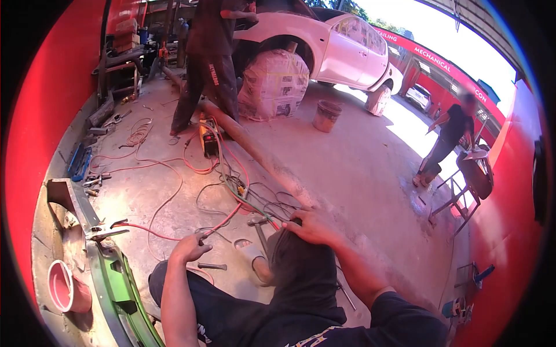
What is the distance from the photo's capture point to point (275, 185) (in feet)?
4.183

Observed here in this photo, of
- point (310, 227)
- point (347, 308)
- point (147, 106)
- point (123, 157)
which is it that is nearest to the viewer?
point (310, 227)

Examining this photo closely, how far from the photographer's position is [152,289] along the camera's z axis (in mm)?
340

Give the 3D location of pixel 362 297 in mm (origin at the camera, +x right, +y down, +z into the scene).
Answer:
(227, 303, 346)

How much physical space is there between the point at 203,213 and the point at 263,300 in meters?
0.601

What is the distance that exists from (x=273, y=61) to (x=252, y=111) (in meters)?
0.580

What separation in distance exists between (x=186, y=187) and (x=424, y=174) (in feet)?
9.187

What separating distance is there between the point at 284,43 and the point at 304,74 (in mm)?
440

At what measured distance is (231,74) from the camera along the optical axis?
3.701 feet

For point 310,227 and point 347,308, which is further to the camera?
point 347,308

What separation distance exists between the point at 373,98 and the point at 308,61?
6.780ft

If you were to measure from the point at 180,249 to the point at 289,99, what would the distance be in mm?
1864

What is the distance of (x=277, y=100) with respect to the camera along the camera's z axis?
5.740 ft

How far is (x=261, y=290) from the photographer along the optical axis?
72.9 centimetres

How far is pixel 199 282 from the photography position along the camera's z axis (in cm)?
44.8

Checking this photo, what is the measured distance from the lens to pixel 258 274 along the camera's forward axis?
72.7 centimetres

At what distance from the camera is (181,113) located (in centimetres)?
129.1

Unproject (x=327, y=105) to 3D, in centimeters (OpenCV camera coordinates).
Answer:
(61.6, -89.1, 190.4)

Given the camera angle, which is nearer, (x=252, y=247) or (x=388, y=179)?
(x=252, y=247)

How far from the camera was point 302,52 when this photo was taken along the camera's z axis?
1.686 metres

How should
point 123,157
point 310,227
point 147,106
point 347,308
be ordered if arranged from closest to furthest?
point 310,227, point 347,308, point 123,157, point 147,106

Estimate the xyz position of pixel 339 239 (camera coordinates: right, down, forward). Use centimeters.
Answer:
(14.4, 13.3, 36.7)
